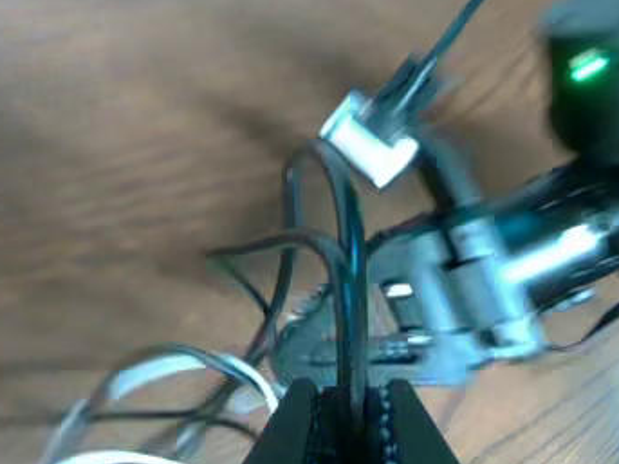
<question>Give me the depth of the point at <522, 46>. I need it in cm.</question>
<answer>62.7cm</answer>
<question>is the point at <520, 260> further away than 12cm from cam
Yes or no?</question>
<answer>yes</answer>
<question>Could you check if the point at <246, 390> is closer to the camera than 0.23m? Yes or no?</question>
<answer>no</answer>
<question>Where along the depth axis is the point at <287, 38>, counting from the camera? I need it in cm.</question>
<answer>51.1cm</answer>
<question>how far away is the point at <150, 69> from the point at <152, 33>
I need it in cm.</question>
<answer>3.5cm</answer>
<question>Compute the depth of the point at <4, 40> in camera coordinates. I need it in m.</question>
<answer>0.419m</answer>
